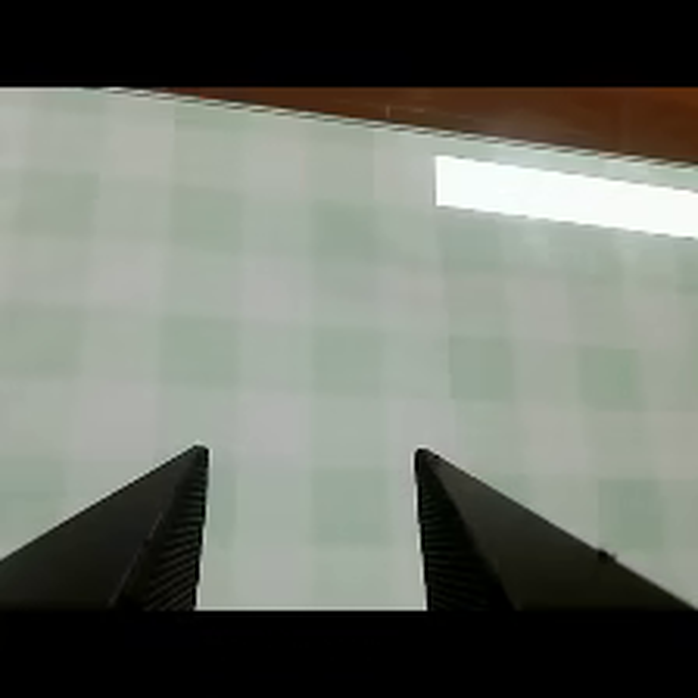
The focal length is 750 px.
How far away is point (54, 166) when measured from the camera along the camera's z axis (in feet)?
1.307

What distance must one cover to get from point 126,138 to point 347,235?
0.133 m

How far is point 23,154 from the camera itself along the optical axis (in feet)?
1.303

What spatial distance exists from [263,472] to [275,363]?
0.057 m

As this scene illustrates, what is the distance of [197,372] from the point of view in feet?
1.242

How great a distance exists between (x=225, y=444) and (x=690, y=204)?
1.098 ft

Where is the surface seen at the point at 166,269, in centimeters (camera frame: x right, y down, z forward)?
(-8.3, -4.8, 39.3)

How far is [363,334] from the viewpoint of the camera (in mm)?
403

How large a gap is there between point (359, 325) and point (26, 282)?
172 millimetres

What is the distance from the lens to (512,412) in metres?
0.407

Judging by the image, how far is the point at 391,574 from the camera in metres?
0.366

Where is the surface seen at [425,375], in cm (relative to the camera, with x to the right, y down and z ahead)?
(5.4, 0.8, 40.3)

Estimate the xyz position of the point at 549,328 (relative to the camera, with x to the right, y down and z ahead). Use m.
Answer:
(0.128, -0.019, 0.428)

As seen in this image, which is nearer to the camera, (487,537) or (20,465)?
(487,537)

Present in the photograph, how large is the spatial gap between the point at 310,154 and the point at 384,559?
0.755 feet

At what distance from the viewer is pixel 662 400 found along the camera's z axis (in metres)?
0.429

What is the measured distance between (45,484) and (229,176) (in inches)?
7.54

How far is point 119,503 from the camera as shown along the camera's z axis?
94mm

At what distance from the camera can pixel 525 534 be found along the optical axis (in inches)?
3.47
